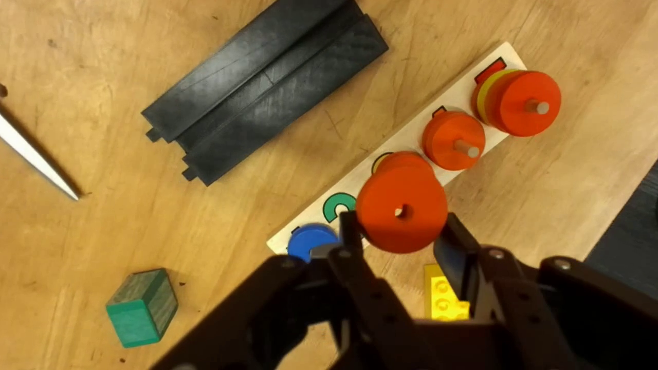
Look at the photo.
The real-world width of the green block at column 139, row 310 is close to 5 cm.
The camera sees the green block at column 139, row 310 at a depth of 25 cm.
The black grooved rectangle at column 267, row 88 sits 24 cm from the camera.
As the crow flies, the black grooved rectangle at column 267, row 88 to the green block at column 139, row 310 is 17 cm.
